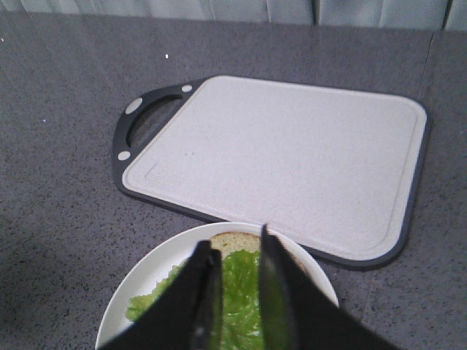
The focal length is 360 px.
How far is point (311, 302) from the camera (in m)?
0.076
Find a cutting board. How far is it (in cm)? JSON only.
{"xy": [315, 162], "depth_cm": 38.8}
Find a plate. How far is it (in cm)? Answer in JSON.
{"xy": [153, 267], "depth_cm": 32.1}
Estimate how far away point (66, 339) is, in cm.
30.0
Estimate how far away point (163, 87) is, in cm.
56.8
